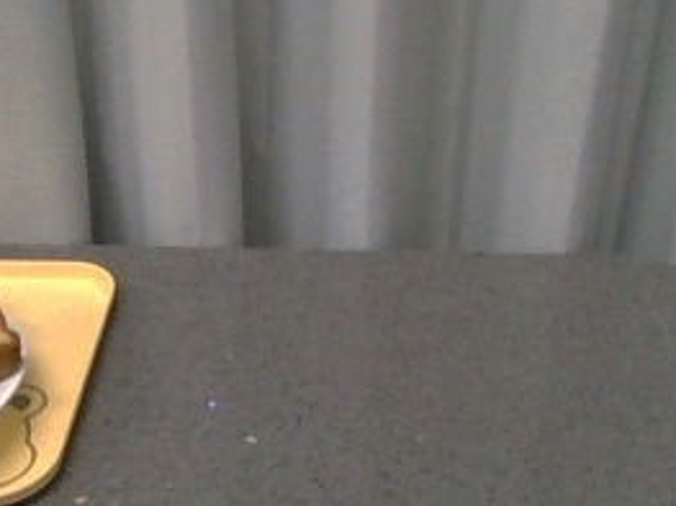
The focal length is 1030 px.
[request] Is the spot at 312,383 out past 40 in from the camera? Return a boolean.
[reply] False
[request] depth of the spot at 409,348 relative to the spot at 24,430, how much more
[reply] I'd say 3.6 in.
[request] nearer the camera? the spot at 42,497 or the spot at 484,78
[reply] I'd say the spot at 42,497.
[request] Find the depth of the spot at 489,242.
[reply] Around 30.0 in.
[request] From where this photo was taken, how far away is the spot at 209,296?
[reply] That's 26.8 in.
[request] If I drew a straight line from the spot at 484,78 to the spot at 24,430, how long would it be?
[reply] That's roughly 15.0 in.
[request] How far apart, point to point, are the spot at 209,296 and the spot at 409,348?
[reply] My estimate is 5.6 in.
